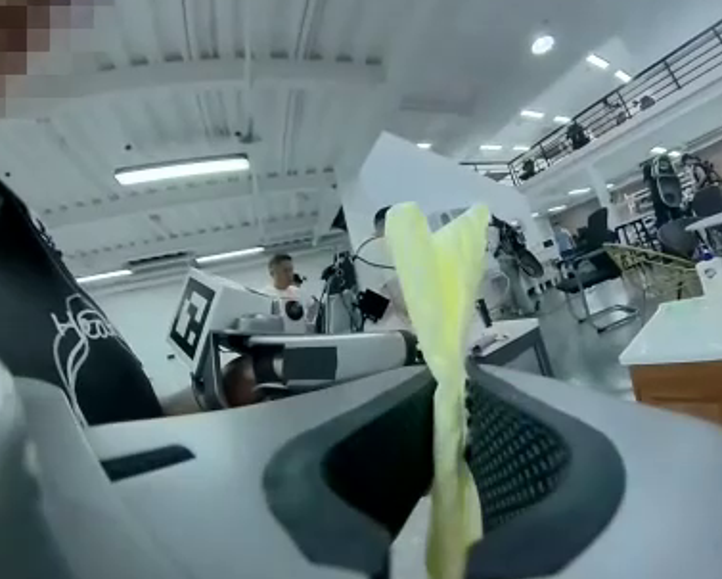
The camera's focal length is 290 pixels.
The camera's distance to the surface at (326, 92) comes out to 7 ft.
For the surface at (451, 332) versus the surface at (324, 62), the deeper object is the surface at (324, 62).
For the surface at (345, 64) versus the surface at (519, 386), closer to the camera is the surface at (519, 386).
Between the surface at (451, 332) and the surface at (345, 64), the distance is 8 ft.
